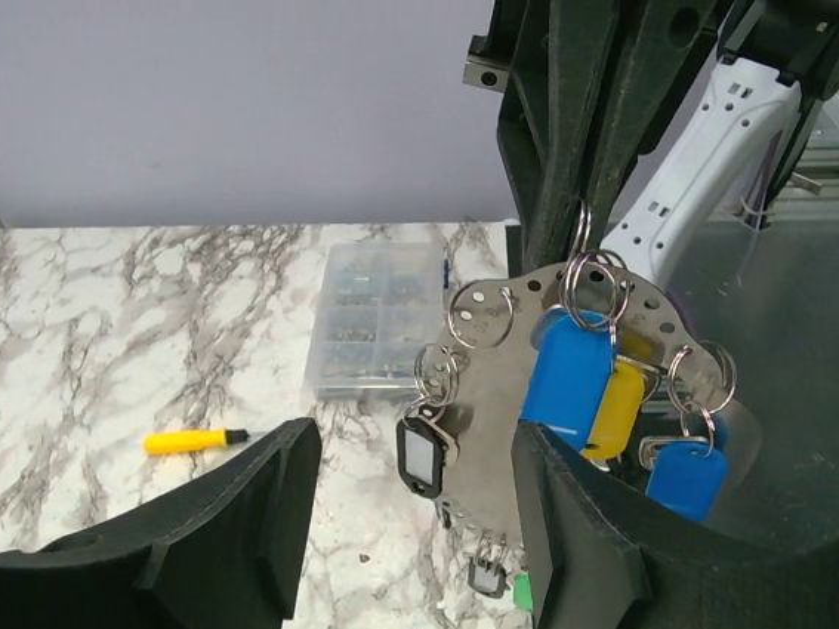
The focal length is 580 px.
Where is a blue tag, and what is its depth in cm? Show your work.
Location: (688, 477)
Endpoints: (655, 463), (718, 491)
Span in pixels = √((718 - 655)² + (491 - 463)²) = 69 px
Real span ≈ 2.2 cm
Depth = focal length · real span / span in pixels = 580 · 2.2 / 69 = 18.5 cm
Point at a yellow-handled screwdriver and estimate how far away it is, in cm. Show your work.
Location: (167, 443)
Endpoints: (144, 445), (249, 434)
Span in pixels = √((249 - 144)² + (445 - 434)²) = 106 px
Real span ≈ 10.2 cm
Depth = focal length · real span / span in pixels = 580 · 10.2 / 106 = 55.8 cm
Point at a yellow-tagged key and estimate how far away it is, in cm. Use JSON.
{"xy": [619, 410], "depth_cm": 18.0}
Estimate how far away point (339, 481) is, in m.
0.540
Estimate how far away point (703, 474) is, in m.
0.184
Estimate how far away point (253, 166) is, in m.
0.748
